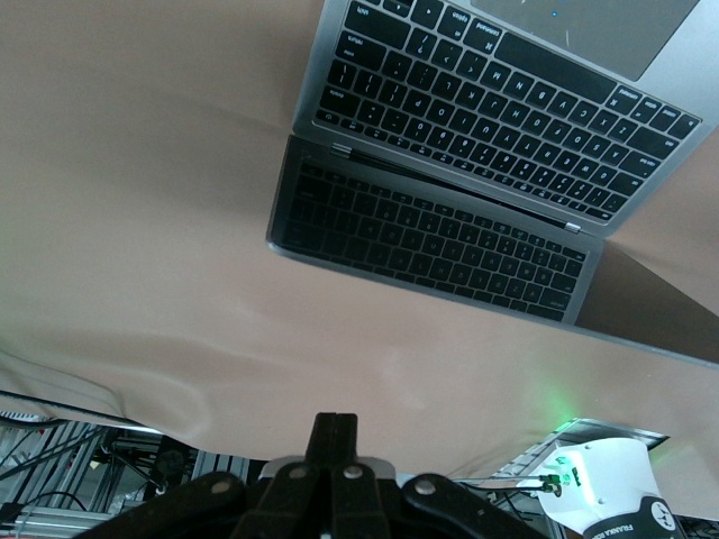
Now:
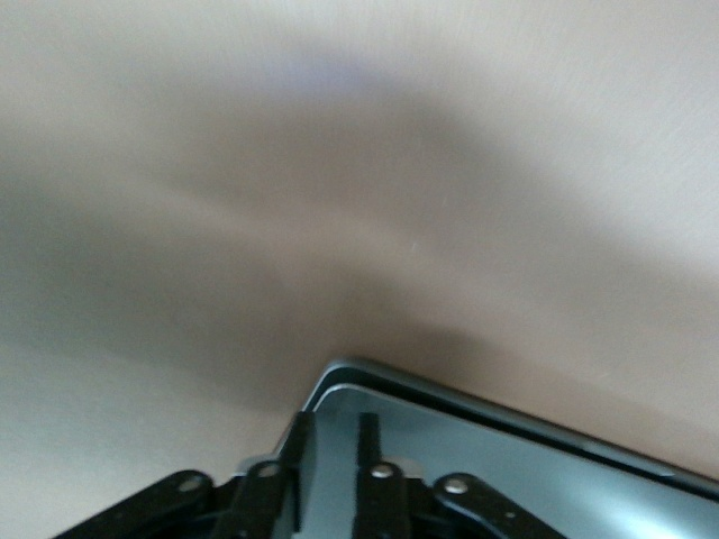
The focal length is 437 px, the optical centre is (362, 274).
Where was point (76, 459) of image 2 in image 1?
out of view
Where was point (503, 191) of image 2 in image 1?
out of view
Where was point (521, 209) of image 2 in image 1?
out of view
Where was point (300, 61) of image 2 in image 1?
out of view
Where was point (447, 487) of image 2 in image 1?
on the gripper
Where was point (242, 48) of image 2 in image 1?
out of view
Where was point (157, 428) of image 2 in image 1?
out of view
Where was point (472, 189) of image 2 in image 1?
out of view
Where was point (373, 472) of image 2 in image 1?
on the gripper
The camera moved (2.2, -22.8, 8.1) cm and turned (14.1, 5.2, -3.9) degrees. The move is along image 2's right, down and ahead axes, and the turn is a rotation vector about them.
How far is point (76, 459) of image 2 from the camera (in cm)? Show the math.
Match in image 1: out of view, so can't triangulate
Estimated depth ≈ 19.8 cm
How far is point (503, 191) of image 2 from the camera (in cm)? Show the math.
Match in image 1: out of view, so can't triangulate
Estimated depth ≈ 14.6 cm
